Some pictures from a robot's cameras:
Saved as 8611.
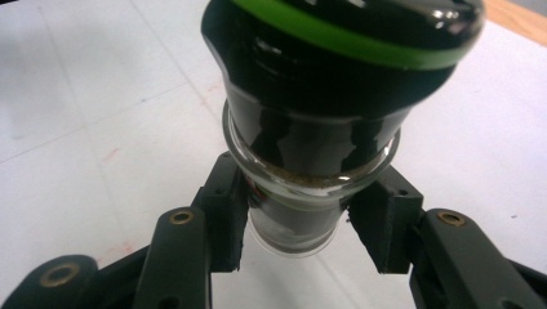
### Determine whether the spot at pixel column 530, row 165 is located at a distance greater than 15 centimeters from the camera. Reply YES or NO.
YES

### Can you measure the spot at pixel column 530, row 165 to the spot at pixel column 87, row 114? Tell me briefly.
Estimated: 34 centimeters.

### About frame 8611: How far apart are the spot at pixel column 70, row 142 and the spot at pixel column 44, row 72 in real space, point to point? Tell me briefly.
I'd say 10 centimeters.

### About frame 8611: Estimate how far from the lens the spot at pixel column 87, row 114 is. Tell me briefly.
It's about 23 centimeters away.

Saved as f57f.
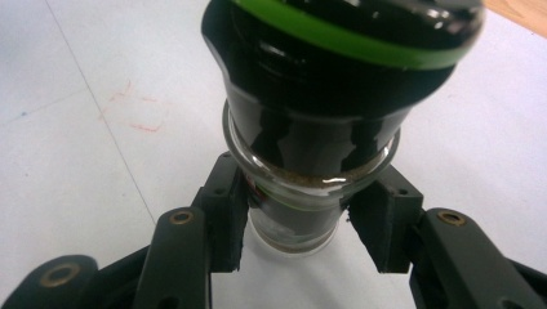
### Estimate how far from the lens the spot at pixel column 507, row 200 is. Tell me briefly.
Close to 15 centimeters.

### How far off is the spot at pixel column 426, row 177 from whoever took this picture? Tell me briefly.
15 centimeters, roughly.

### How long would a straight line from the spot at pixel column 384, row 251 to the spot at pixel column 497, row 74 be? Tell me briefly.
Roughly 19 centimeters in a straight line.

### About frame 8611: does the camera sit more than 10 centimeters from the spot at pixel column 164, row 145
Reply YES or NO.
YES

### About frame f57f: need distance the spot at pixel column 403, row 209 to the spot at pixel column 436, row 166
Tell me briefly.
About 11 centimeters.

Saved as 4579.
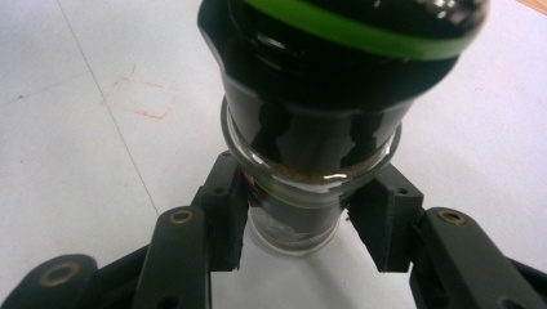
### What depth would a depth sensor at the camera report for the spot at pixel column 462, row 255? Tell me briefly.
Approximately 5 centimeters.

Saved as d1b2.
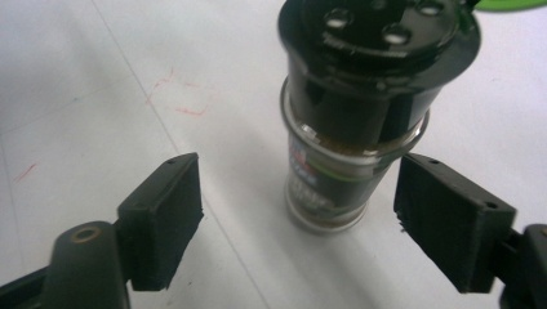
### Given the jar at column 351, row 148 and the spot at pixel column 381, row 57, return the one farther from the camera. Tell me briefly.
The jar at column 351, row 148, I'd say.

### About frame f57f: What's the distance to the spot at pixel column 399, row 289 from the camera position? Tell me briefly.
Maybe 13 centimeters.

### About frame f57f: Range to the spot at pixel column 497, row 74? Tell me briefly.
Approximately 19 centimeters.

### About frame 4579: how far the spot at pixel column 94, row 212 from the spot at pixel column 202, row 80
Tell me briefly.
Straight line: 10 centimeters.

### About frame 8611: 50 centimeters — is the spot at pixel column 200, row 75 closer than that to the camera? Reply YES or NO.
YES

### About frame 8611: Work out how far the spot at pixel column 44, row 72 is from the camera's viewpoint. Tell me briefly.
It's 26 centimeters away.

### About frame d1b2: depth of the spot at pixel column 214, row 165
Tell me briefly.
Maybe 16 centimeters.

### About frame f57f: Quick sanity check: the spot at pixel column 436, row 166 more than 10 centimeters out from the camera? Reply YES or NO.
YES

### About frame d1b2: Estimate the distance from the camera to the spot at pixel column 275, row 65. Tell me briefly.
It's about 20 centimeters away.

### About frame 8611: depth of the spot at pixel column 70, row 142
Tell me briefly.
Close to 22 centimeters.

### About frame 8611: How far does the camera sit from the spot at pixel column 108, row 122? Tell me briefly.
I'd estimate 23 centimeters.

